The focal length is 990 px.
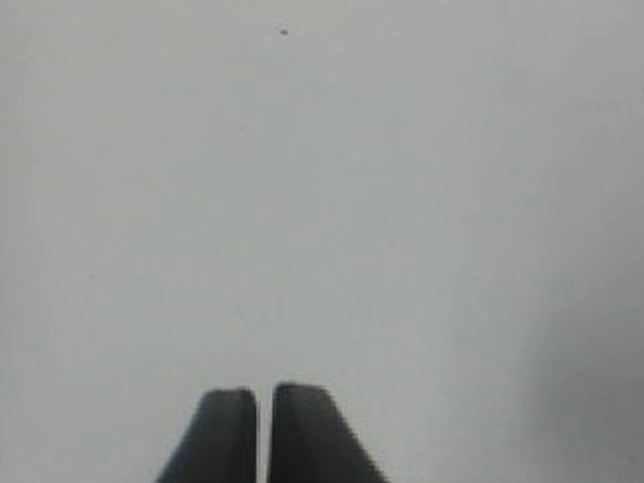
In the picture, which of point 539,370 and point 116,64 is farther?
point 116,64

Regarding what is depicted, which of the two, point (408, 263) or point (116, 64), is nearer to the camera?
point (408, 263)

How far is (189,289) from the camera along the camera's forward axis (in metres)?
0.24

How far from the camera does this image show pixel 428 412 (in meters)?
0.22

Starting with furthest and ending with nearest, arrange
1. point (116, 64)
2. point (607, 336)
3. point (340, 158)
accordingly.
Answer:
point (116, 64) → point (340, 158) → point (607, 336)

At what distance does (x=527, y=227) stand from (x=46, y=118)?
12.8 centimetres

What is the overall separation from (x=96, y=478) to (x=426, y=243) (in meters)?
0.10

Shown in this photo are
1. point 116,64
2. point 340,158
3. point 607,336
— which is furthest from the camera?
point 116,64

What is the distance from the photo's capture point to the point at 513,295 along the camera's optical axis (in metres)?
0.21

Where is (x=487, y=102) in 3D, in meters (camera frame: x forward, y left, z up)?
(0.220, -0.036, 0.031)

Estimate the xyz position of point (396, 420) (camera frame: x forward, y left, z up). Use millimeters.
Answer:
(219, -16, -39)

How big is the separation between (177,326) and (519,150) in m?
0.09

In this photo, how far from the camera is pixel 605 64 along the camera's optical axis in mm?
213

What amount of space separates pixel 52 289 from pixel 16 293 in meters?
0.01

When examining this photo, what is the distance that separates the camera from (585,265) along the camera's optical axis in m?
0.21

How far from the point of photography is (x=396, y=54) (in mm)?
228

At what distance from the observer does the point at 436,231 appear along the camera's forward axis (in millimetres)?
221

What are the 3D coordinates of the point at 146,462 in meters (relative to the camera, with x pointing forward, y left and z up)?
(0.237, 0.042, -0.053)

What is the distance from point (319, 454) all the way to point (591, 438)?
0.12m

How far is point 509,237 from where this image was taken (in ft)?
0.71

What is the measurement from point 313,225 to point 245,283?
0.02 metres

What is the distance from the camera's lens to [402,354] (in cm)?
22.0

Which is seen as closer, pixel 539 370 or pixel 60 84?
pixel 539 370
